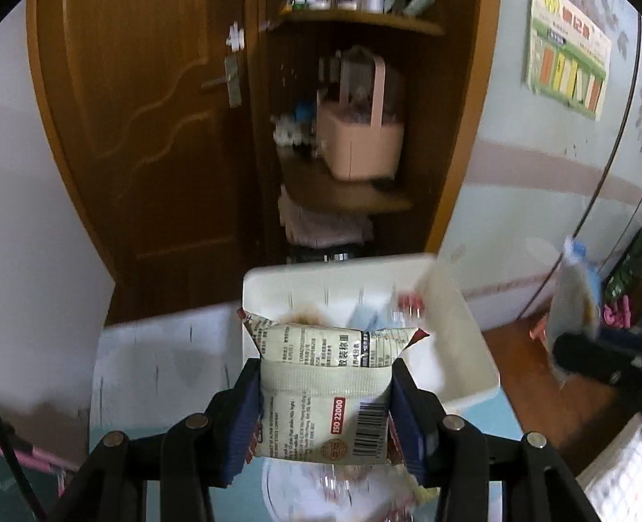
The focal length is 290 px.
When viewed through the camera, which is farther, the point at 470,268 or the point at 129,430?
the point at 470,268

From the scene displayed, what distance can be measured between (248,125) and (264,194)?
0.300m

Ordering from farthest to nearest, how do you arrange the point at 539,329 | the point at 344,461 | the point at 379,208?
the point at 539,329
the point at 379,208
the point at 344,461

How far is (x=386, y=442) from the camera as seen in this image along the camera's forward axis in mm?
95

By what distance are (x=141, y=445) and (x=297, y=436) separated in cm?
5.8

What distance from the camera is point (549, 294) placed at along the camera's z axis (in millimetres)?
1137

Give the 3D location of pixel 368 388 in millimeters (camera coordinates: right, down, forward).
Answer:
(18, 47, 100)

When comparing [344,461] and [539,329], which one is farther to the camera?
[539,329]

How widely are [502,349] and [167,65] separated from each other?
177.4 centimetres

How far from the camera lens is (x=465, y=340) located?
0.369 metres

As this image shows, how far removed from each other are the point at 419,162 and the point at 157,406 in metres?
0.691

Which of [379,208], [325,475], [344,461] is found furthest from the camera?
[379,208]

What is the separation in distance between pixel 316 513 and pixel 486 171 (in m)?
0.704

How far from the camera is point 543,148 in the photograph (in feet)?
1.765

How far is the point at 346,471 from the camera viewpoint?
0.889 feet

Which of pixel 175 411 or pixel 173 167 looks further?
pixel 173 167

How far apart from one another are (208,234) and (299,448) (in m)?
1.286

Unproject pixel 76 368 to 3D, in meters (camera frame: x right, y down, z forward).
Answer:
(-0.976, 0.393, 0.803)

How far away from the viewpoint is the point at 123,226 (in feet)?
3.604

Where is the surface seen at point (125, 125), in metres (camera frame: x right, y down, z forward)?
(-0.712, -0.524, 0.826)

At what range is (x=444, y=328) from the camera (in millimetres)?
425

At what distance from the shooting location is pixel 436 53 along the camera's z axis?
0.439 m

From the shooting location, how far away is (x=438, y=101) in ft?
1.606
